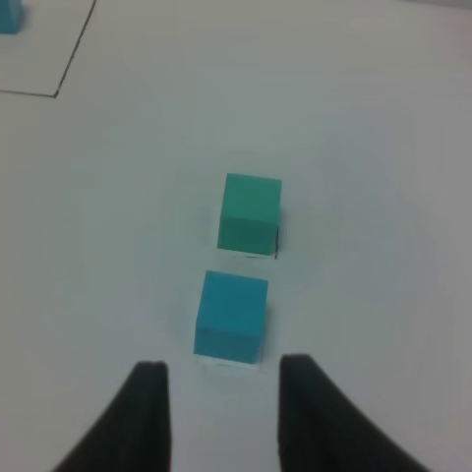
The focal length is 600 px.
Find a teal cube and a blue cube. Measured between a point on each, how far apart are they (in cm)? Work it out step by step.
Teal cube: at (251, 210), depth ≈ 41.5 cm
Blue cube: at (231, 317), depth ≈ 36.3 cm
Difference in the image plane ≈ 6.9 cm
Depth difference = 41.5 − 36.3 = 5.2 cm
Distance = √(difference in the image plane² + depth difference²) = √(6.9² + 5.2²) = 8.6 cm
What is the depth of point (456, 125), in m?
0.55
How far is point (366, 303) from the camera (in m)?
0.42
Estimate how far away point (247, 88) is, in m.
0.56
